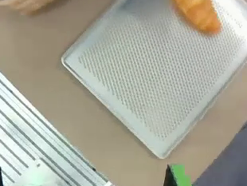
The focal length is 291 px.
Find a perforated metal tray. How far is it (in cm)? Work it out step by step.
Location: (146, 74)
Edges: (117, 0), (217, 94)
Size in the image = √((217 − 117)² + (94 − 0)²) = 137 px
Actual size ≈ 30.6 cm
Distance = focal length × actual size ÷ size in the image = 291 × 30.6 ÷ 137 = 65.0 cm
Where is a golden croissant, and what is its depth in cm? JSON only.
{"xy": [196, 8], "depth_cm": 57.2}
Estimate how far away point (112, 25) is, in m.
0.624
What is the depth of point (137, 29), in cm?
62.2
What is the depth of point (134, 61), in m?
0.618
